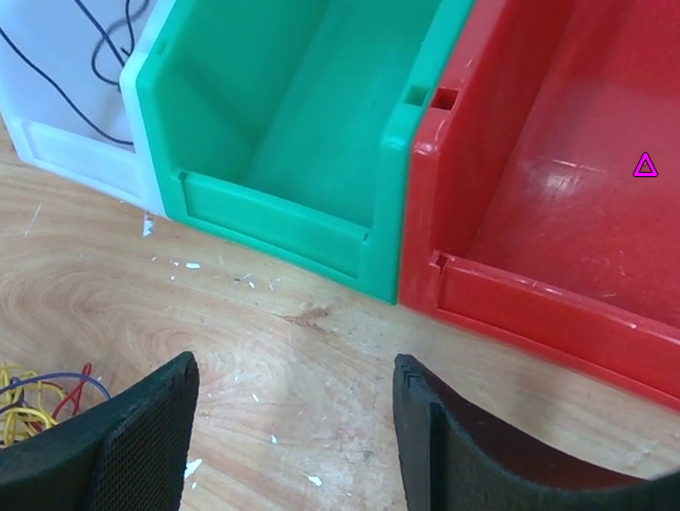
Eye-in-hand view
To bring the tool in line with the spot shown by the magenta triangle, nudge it right.
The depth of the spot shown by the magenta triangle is 21 centimeters.
